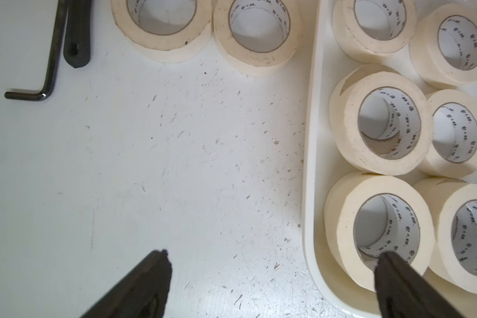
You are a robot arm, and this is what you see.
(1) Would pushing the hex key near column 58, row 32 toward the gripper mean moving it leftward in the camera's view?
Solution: No
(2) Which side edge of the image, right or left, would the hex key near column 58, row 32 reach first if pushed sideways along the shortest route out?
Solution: Left
